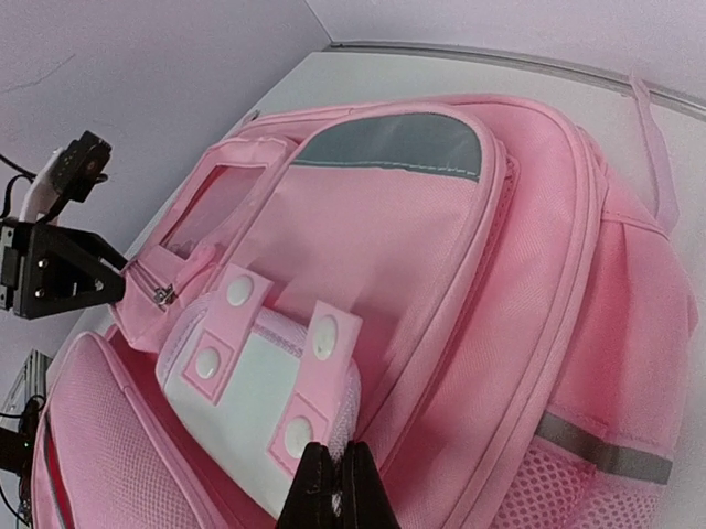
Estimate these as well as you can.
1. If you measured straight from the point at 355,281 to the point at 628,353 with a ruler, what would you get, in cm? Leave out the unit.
10.5
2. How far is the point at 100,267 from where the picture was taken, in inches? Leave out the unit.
8.8
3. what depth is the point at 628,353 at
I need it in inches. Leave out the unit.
4.2
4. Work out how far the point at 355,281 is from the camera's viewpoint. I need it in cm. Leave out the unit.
13.6
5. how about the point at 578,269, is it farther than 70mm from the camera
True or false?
true
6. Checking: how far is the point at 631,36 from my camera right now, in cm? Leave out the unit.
20.9
